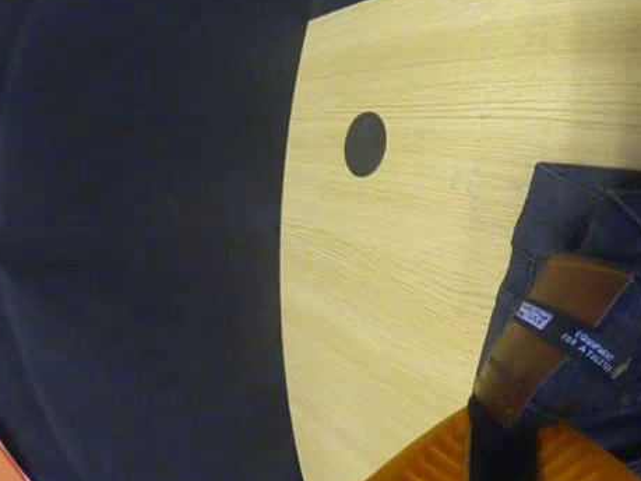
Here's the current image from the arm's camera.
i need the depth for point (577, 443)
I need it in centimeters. 9.5 centimeters.
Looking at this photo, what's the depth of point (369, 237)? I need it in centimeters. 38.4 centimeters.
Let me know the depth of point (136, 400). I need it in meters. 0.426 meters.
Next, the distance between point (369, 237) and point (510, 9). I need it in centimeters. 23.5 centimeters.
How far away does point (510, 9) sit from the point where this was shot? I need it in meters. 0.250 meters.
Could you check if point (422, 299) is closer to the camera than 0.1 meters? No.
